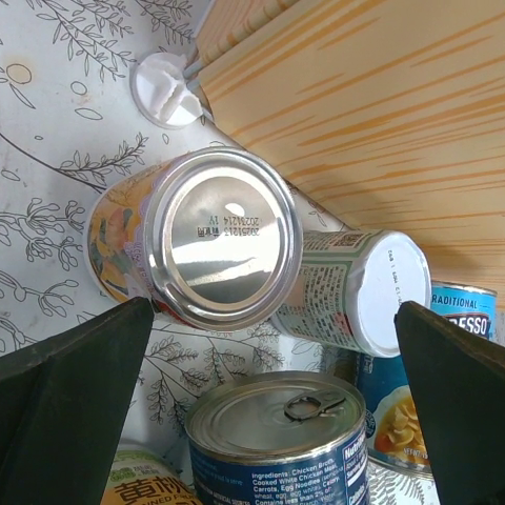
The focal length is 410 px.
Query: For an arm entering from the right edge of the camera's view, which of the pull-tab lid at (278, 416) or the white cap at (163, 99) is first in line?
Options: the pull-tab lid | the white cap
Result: the pull-tab lid
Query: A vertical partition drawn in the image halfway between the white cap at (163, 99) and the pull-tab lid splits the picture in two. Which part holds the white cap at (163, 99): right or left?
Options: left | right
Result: left
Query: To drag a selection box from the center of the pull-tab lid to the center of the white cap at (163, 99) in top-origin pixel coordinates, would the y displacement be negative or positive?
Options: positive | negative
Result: negative
